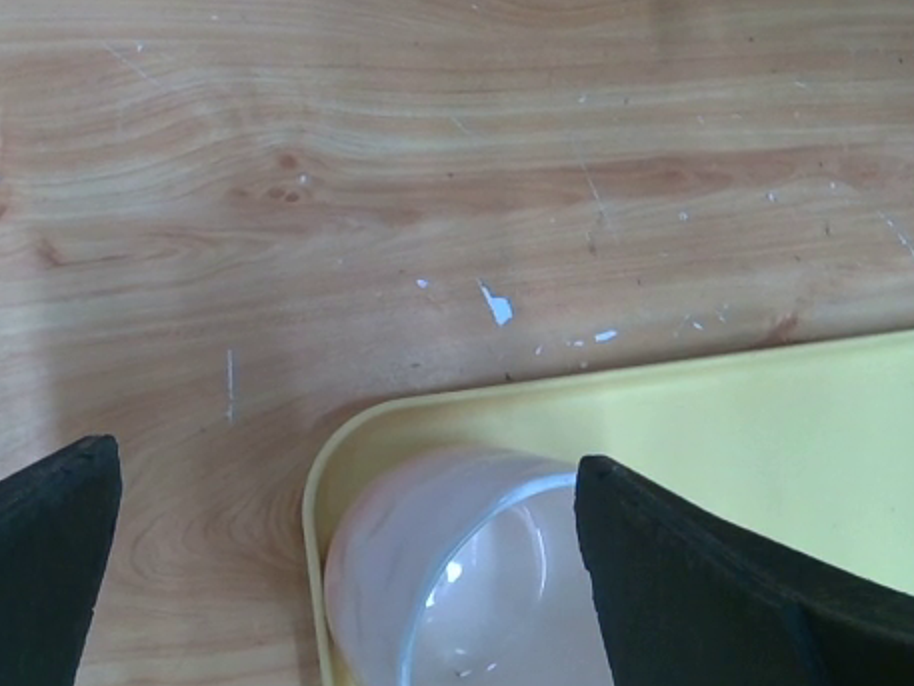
### From the tips of the fingers, how far is it to the cream ceramic mug?
Options: 56 centimetres | 21 centimetres | 34 centimetres | 13 centimetres
13 centimetres

### From the tips of the fingers, how far is it to the yellow tray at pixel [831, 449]?
Options: 11 centimetres | 23 centimetres
23 centimetres

